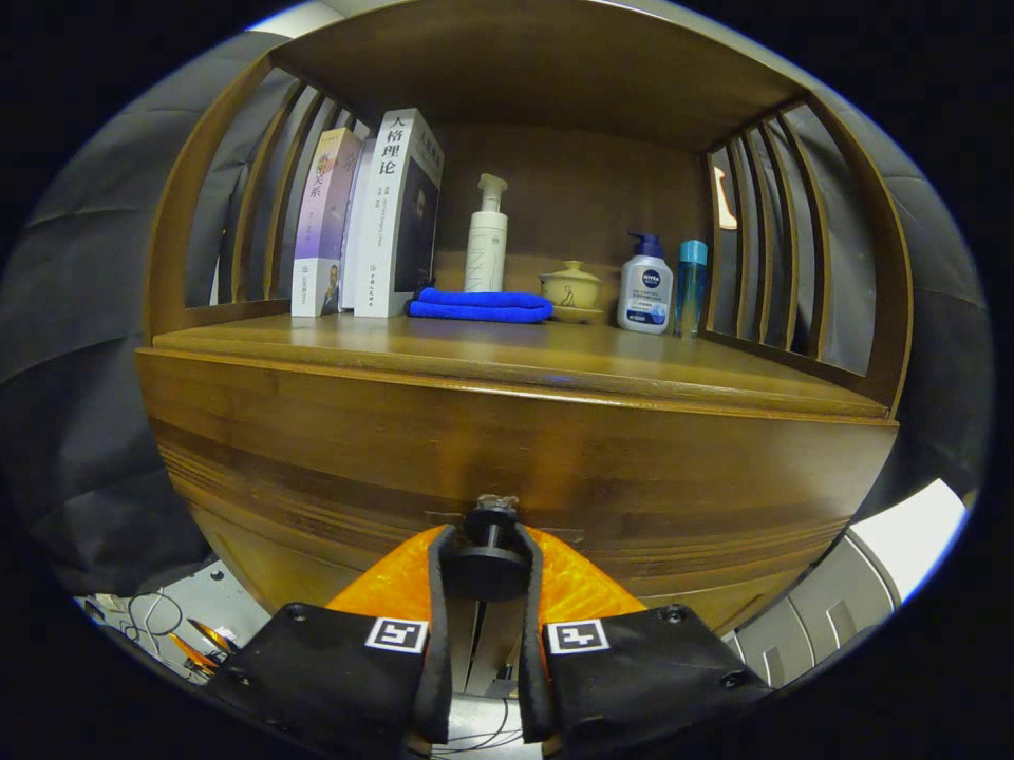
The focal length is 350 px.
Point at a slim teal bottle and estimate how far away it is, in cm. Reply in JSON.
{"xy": [690, 285], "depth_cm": 35.0}
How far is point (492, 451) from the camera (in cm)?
13.7
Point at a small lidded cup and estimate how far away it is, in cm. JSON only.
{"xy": [570, 288], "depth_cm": 36.4}
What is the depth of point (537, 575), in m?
0.09
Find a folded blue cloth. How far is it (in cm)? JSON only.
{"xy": [479, 306], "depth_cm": 31.6}
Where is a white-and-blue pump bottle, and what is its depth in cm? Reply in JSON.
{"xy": [646, 285], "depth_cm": 35.5}
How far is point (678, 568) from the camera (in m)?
0.14
